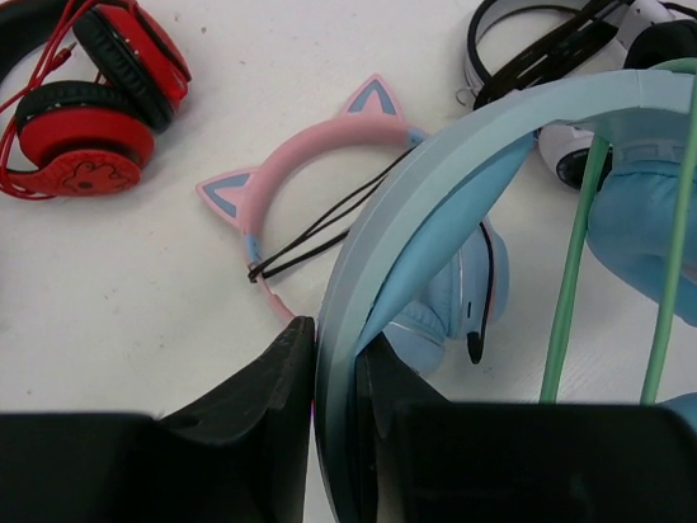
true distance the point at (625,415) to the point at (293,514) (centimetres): 8.2
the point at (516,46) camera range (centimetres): 43.2
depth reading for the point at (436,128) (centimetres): 41.6
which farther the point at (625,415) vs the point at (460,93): point at (460,93)
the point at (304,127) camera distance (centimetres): 41.4
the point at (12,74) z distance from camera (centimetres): 41.6
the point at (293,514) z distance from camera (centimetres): 9.8
